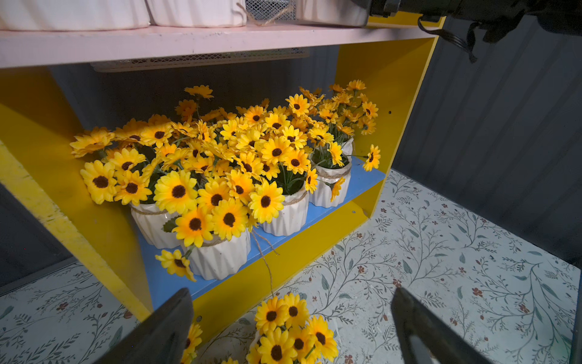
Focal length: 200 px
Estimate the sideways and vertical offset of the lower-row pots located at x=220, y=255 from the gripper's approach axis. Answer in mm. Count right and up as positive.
(-86, -101)

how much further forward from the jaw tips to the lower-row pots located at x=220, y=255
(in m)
0.123

